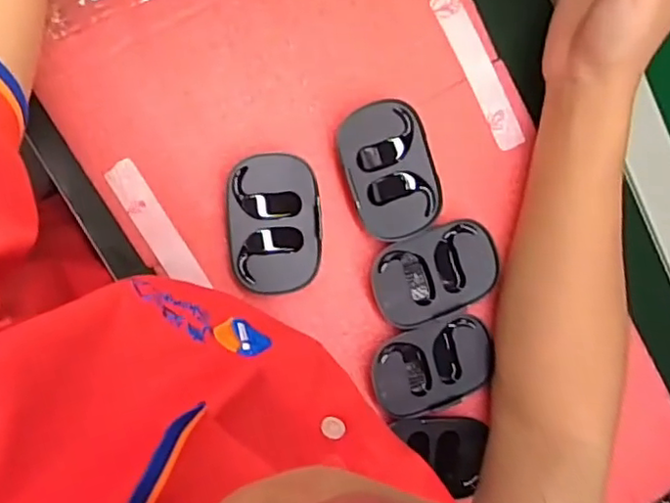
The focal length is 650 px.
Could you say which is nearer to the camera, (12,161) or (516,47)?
(12,161)

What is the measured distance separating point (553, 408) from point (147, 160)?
0.960ft

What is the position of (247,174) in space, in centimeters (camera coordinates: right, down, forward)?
(-5.4, -4.8, 40.0)

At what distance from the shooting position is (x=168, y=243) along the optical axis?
40.6cm

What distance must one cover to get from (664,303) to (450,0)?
0.938 feet

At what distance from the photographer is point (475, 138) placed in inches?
17.30

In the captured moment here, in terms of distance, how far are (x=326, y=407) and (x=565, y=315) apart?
0.177 meters

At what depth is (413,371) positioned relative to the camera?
440 mm

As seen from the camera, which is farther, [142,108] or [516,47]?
[516,47]

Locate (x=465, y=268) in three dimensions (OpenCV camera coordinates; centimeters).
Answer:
(8.7, 1.2, 44.2)

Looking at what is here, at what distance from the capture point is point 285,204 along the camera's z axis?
40.7 centimetres

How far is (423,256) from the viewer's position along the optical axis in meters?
0.434

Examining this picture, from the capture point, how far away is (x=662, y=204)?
0.488m

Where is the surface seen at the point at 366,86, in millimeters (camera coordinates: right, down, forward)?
(20, -108, 426)

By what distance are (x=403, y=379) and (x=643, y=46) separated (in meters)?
0.246

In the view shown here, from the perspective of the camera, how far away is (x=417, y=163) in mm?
427

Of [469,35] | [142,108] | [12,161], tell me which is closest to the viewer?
[12,161]

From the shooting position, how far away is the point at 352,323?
1.442 feet

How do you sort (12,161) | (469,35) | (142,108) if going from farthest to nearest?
(469,35) > (142,108) > (12,161)

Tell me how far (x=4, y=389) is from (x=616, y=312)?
376mm

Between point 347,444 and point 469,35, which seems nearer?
point 347,444

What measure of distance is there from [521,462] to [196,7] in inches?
13.53

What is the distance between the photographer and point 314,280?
433 millimetres
